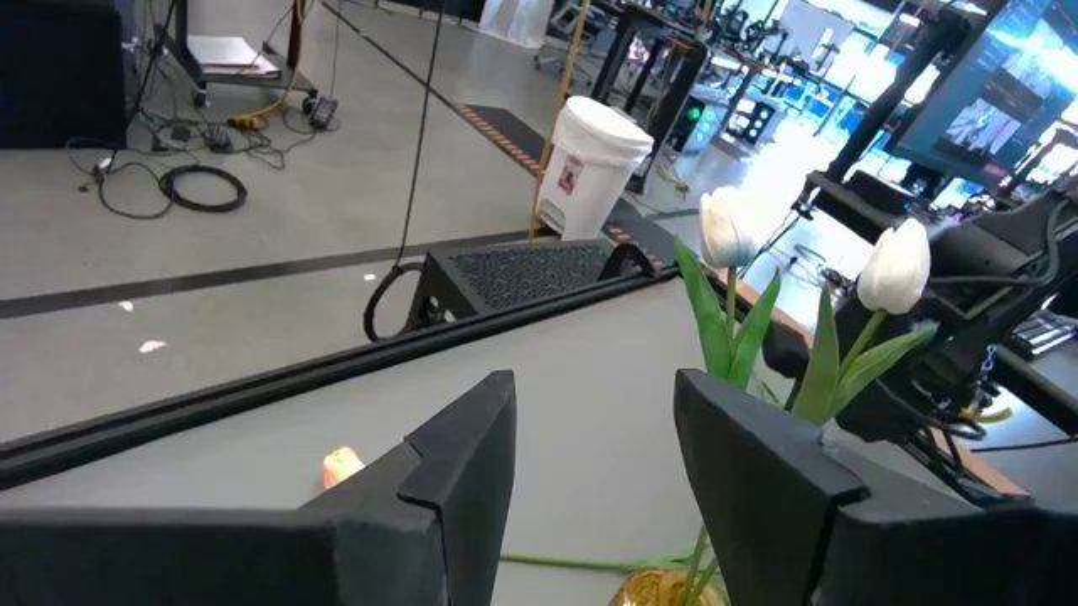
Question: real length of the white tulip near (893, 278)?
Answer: 4.7 centimetres

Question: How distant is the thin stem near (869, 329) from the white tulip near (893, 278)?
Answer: 3.0 centimetres

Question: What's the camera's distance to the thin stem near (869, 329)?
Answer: 28.6 centimetres

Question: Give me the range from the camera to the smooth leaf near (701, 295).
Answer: 30.6 centimetres

